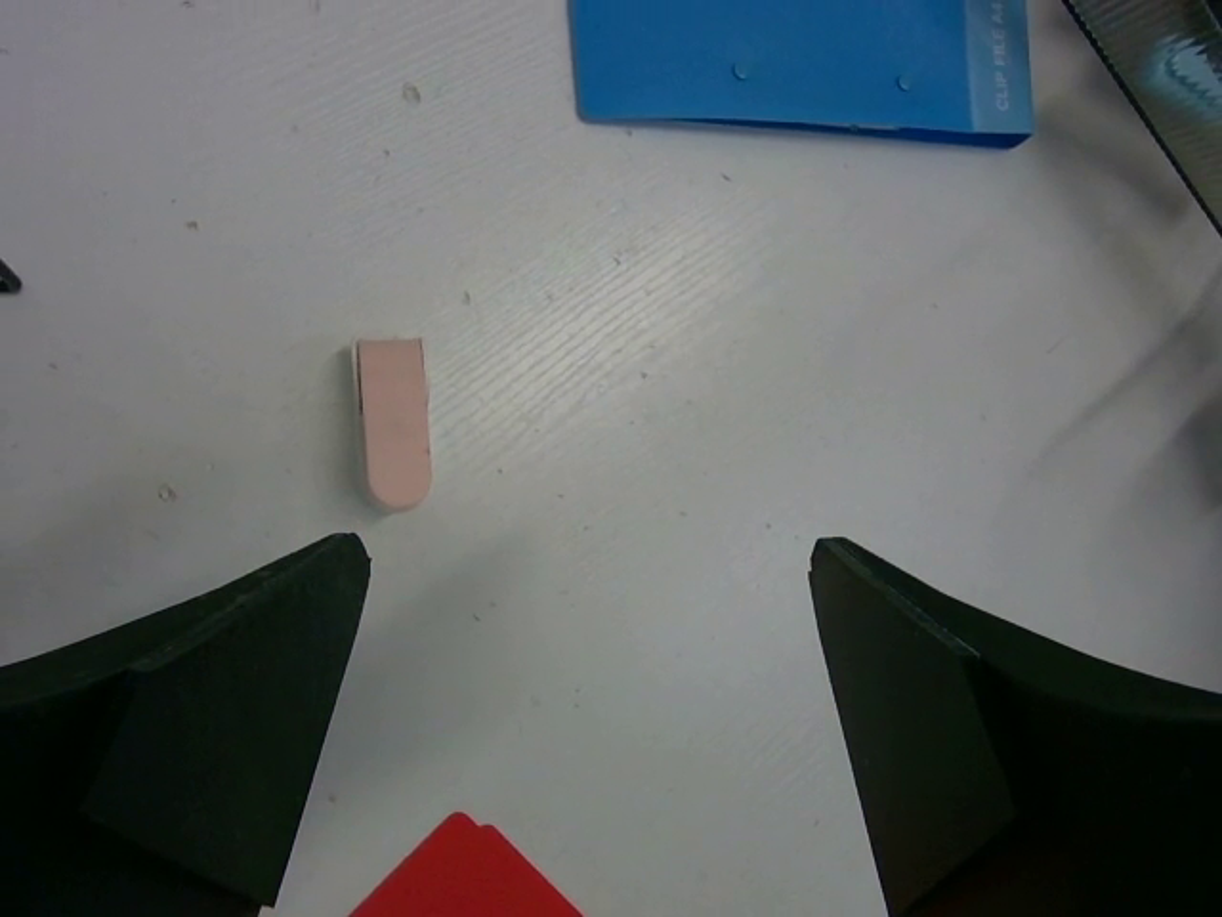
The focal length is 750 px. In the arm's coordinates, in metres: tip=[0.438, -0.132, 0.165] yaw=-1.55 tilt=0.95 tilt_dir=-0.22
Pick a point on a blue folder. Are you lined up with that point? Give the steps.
Blue folder: at (898, 67)
Spot straight below the gripper: (475, 520)
Error right in the image ≈ 0.196 m
Error up in the image ≈ 0.213 m
Image right, in the arm's axes = (cos(yaw), sin(yaw)) = (cos(-1.55), sin(-1.55)) = (0.021, -1.000)
Image up, in the arm's axes = (-sin(yaw), cos(yaw)) = (1.000, 0.021)
Move = error right × image right + error up × image up = 0.196 × (0.021, -1.000) + 0.213 × (1.000, 0.021) = (0.217, -0.192) m
Target = tip + move = (0.438, -0.132) + (0.217, -0.192) = (0.655, -0.324) m
Length of the move = √(0.217² + (-0.192)²) = 0.290 m
Lined up (within 0.02 m)? 0.290 ≥ 0.02, so no
